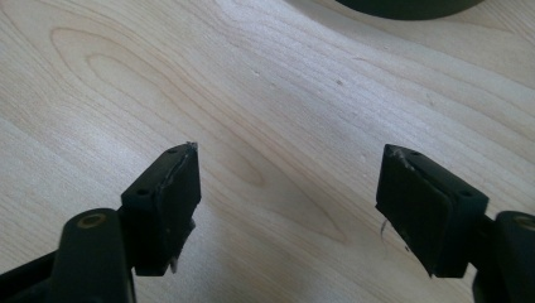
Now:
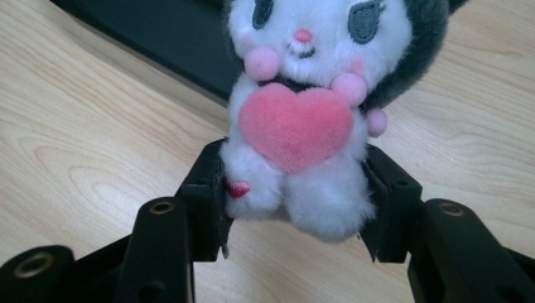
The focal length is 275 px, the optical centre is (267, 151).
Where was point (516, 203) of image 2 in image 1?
out of view
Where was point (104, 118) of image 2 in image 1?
out of view
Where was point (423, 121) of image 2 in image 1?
out of view
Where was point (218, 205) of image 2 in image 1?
on the gripper
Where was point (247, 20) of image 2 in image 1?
out of view
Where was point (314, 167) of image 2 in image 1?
out of view
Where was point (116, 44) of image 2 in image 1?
out of view
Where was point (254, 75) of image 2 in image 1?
out of view
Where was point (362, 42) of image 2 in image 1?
out of view
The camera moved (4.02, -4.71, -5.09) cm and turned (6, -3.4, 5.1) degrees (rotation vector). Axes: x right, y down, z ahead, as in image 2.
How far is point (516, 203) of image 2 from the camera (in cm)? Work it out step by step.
In image 1: out of view, so can't triangulate
Depth by eye ≈ 18.1 cm
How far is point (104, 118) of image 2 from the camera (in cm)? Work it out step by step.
In image 1: out of view, so can't triangulate
Depth by eye ≈ 19.7 cm
